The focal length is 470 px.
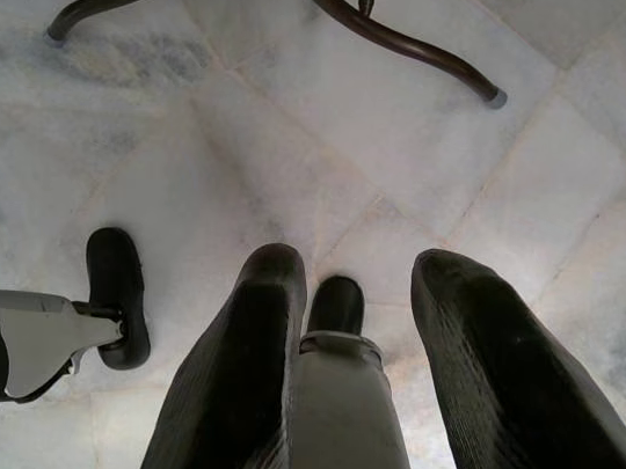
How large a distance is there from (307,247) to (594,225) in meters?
0.40

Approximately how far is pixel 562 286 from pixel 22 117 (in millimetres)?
814

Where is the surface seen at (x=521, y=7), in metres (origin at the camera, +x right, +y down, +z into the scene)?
(0.295, -0.323, 0.658)

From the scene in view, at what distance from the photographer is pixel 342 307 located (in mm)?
616

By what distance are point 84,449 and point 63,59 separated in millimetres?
570

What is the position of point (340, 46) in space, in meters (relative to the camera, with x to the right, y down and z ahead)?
(0.039, -0.268, 0.663)

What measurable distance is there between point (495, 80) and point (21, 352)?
0.65m

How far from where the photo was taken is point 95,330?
545 mm

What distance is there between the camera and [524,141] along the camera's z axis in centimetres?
65.1

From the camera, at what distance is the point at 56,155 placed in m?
0.68

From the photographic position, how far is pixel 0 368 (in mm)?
351

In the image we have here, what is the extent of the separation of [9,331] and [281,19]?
52.5 centimetres

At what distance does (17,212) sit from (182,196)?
24.7 cm

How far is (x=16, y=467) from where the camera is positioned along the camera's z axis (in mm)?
678

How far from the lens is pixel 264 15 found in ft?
2.19

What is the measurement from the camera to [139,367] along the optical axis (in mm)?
669

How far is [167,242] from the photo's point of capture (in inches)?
26.35

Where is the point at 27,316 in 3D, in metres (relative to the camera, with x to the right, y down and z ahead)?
(-0.245, 0.070, 0.398)
